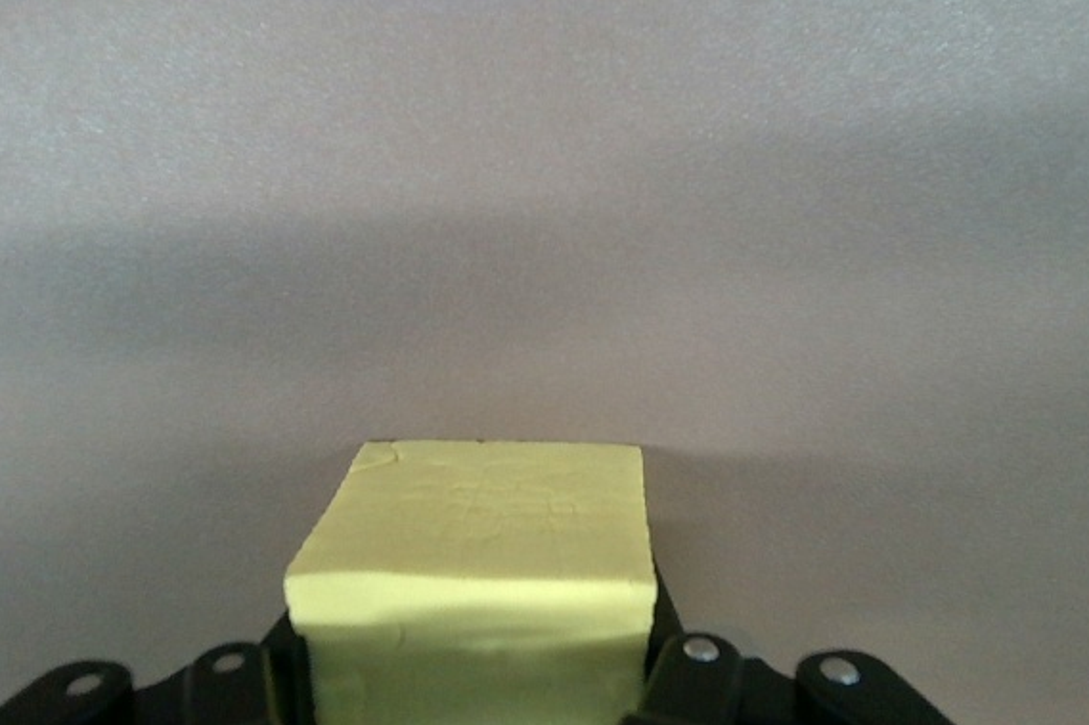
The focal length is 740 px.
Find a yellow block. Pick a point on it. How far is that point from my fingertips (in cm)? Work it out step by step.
Where the fingertips would meet: at (491, 576), depth ≈ 16.4 cm
Yellow block: at (469, 590), depth ≈ 11.3 cm
Ahead = object depth − fingertip depth = 11.3 − 16.4 = -5.1 cm
Right of the fingertips ≈ 0.0 cm
Down from the fingertips ≈ -1.6 cm
Total distance = √(ahead² + right² + down²) = √((-5.1)² + 0.0² + (-1.6)²) = 5.3 cm
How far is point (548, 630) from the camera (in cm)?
11.5
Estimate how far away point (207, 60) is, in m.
0.16
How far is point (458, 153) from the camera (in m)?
0.16
